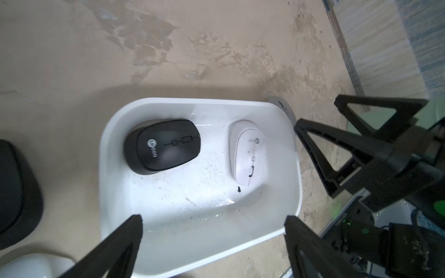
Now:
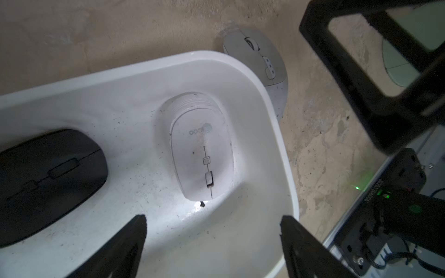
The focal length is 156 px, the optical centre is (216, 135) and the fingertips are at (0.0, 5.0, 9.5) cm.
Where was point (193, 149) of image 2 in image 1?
[248, 149]
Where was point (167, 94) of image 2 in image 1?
[236, 118]
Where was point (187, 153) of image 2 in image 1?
[245, 151]
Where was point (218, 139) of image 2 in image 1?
[261, 149]
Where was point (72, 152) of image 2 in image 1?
[190, 132]
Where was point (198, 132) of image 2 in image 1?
[252, 141]
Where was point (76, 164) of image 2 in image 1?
[191, 139]
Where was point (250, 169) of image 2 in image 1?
[271, 175]
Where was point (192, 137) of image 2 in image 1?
[249, 143]
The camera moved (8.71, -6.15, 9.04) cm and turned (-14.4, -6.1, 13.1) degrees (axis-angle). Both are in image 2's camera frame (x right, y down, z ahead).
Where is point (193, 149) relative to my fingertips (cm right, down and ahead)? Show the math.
Match in image 1: (248, 149)
Lens distortion: small
With the camera's turn undone = (248, 149) rotated by (14.4, 6.1, -13.1) degrees = (264, 100)
Shift in x = 264 - 193 = 71 px
Pixels from centre = 264 - 216 = 48 px
Depth = (focal length · move right - pixels from centre · move ahead) / shift = (156 · 8.71 - 48 · 9.04) / 71 = (1358.76 - 433.92) / 71 = 924.84 / 71 = 13.0 cm
Right of the camera = (x - centre x) · depth / focal length = (193 - 216) · 13.0 / 156 = -1.9 cm
Down from the camera = (y - centre y) · depth / focal length = (149 - 135) · 13.0 / 156 = 1.2 cm
From the fingertips = (right, down, depth) - fingertips = (-1.9, 1.2, 13.0) - (0.0, 5.0, 9.5) = (-1.9, -3.8, 3.5) cm
Between the fingers? no
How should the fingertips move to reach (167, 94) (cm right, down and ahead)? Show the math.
Match in image 1: (236, 118)
Lens distortion: small
With the camera's turn undone = (236, 118) rotated by (14.4, 6.1, -13.1) degrees = (246, 69)
Shift in x = 246 - 167 = 79 px
Pixels from centre = 246 - 216 = 30 px
Depth = (focal length · move right - pixels from centre · move ahead) / shift = (156 · 8.71 - 30 · 9.04) / 79 = (1358.76 - 271.2) / 79 = 1087.56 / 79 = 13.8 cm
Right of the camera ≈ -4.3 cm
Down from the camera ≈ -3.4 cm
From the fingertips = (right, down, depth) - fingertips = (-4.3, -3.4, 13.8) - (0.0, 5.0, 9.5) = (-4.3, -8.4, 4.3) cm
Between the fingers? no
